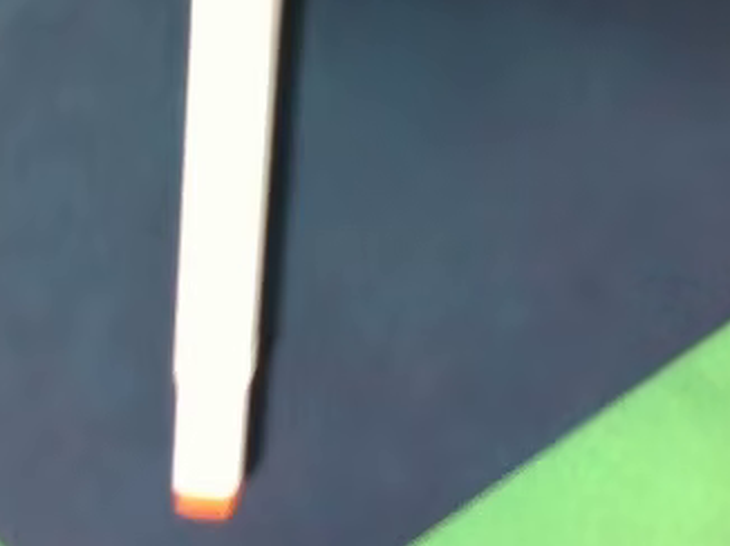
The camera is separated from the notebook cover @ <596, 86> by 27.2 centimeters.
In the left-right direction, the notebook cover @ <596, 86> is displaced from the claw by 7.5 centimeters to the right.
